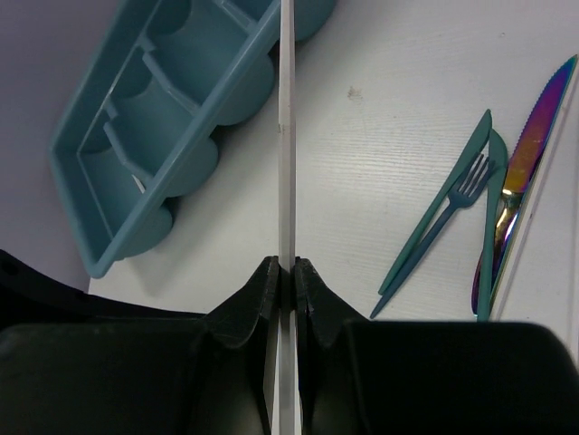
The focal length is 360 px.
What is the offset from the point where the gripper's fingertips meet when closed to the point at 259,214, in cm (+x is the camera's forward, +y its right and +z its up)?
(28.6, -3.3, 2.3)

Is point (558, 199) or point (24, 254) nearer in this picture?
point (558, 199)

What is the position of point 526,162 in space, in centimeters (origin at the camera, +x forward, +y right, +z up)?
(28.0, 19.1, 4.2)

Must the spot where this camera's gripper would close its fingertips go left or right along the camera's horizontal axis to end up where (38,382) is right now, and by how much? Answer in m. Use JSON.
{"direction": "left", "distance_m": 0.022}

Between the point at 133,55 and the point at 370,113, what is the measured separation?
15.65 inches

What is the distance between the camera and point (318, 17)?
0.39 m

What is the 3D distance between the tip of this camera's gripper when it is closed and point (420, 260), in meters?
0.21

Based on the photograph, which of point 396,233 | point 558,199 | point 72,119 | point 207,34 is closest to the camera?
point 558,199

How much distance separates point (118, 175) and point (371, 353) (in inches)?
25.21

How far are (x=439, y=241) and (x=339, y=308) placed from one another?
255 mm

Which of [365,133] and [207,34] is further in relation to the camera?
[207,34]

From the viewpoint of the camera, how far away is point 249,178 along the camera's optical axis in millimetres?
451

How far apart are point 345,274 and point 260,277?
25.8 centimetres

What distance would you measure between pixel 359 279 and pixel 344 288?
1.9 cm

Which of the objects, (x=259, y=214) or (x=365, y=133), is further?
(x=259, y=214)

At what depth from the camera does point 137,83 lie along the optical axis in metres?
0.58

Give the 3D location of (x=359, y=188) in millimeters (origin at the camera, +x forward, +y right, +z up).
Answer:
(363, 75, 28)

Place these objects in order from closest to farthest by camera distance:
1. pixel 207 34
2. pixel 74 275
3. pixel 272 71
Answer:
pixel 272 71 → pixel 207 34 → pixel 74 275

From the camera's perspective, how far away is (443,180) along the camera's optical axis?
317mm

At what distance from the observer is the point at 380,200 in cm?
34.9

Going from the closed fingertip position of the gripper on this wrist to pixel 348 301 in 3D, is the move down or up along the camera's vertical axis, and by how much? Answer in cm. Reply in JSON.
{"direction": "down", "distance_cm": 6.4}

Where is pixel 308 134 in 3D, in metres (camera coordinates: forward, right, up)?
(0.407, 0.025, 0.093)

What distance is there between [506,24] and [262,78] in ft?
0.78

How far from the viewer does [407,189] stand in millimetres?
335

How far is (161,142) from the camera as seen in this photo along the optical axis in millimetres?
538

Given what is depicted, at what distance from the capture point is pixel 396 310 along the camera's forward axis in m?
0.33

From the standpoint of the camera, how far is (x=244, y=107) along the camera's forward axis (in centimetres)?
41.9
